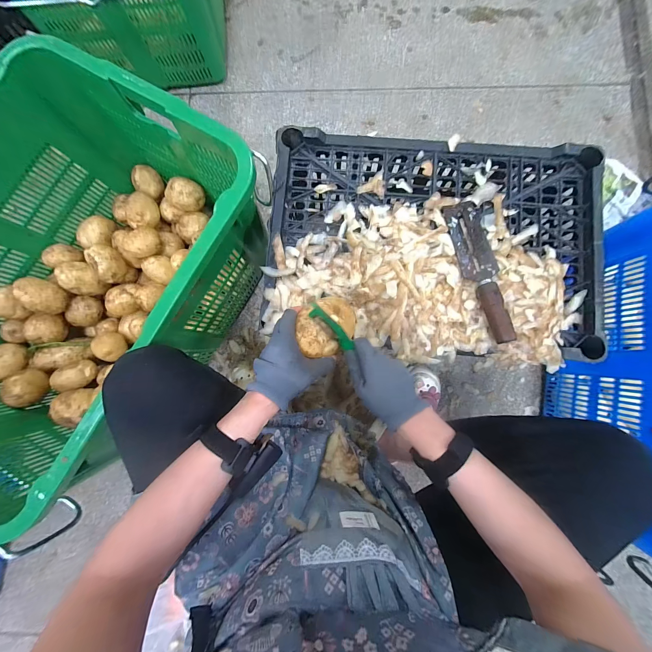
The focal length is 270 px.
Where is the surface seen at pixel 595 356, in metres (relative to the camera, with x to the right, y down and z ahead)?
(0.420, 0.048, 0.428)

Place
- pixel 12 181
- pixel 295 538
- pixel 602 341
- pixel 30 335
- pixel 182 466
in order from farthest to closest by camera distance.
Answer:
pixel 30 335 > pixel 12 181 > pixel 602 341 > pixel 295 538 > pixel 182 466

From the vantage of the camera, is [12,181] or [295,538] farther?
[12,181]

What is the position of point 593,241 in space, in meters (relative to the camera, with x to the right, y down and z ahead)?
(0.441, -0.138, 0.452)

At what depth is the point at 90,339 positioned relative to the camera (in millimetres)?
665

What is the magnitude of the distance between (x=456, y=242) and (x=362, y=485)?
431mm

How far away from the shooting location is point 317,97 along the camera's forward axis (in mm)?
817

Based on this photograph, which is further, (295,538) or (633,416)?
(633,416)

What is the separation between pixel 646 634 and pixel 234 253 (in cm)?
127.4

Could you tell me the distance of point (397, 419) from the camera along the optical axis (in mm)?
341

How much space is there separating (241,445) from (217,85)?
3.444 ft

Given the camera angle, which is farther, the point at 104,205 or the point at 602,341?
the point at 104,205

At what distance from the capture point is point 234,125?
2.694ft

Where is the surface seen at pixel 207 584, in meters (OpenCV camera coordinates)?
(-0.143, 0.312, 0.332)

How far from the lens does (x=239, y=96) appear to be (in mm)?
832

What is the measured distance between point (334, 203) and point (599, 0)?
1.10 meters

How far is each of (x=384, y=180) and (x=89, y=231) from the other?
68.4cm

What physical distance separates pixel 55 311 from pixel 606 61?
1.58 meters

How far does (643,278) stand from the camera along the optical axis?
0.48 meters

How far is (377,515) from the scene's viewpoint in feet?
1.29

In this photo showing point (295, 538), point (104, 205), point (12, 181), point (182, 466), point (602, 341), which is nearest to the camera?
point (182, 466)

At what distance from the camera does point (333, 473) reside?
1.574 feet

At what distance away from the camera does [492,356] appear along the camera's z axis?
1.491 ft
